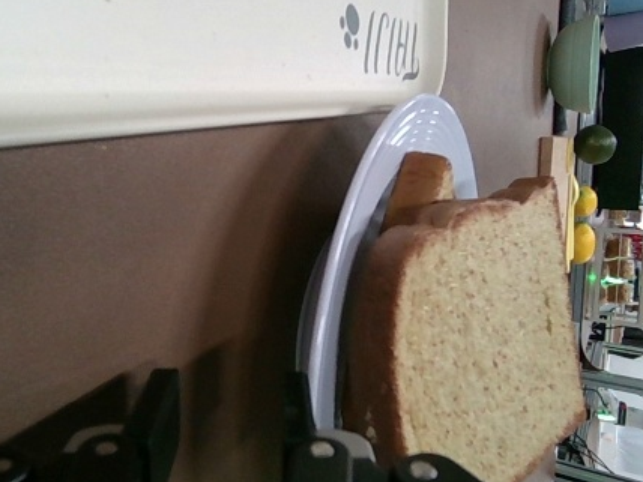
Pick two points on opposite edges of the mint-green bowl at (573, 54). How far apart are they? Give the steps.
True span ~ 11.9 cm
Edges: (570, 109), (575, 21)
Apparent span = sqrt((575 - 570)**2 + (109 - 21)**2) = 88 px
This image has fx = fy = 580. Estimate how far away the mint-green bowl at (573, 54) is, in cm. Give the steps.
Depth = focal length * true span / apparent span = 580 * 11.9 / 88 = 78.4 cm
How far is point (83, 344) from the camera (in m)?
0.14
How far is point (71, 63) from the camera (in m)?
0.13
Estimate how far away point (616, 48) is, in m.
1.04
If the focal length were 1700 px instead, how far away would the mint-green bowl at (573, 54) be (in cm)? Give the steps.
Depth = focal length * true span / apparent span = 1700 * 11.9 / 88 = 229.9 cm
